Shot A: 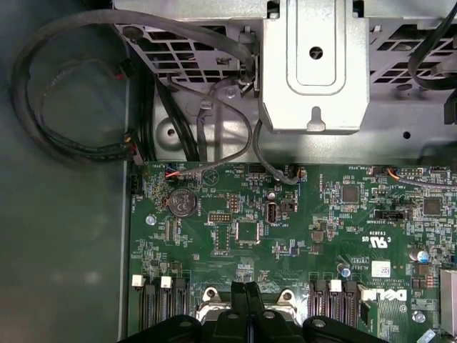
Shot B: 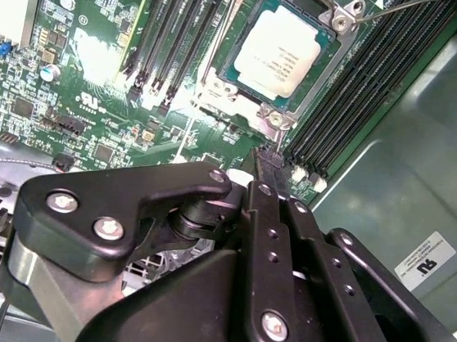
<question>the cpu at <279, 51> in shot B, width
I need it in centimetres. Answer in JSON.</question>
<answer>{"estimate_cm": 4.3}</answer>
